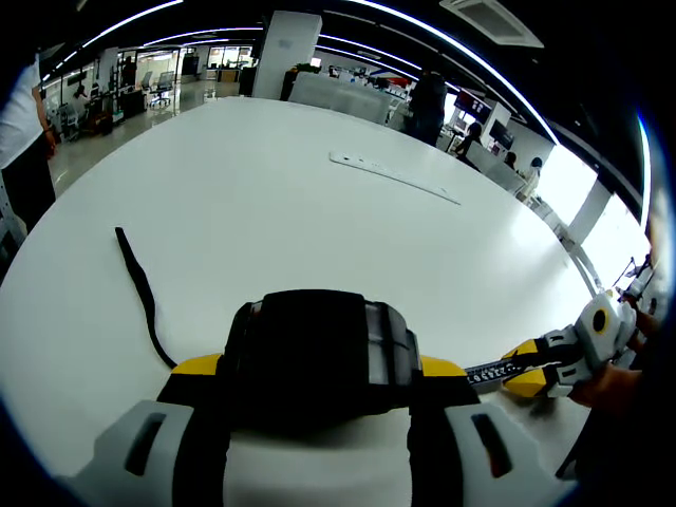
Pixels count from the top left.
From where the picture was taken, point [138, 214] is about 6.7 inches away.
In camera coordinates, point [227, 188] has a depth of 9.3 inches.
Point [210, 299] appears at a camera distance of 5.6 inches.
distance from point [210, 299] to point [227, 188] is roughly 5.9 inches
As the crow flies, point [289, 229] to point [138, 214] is 6.7 inches.
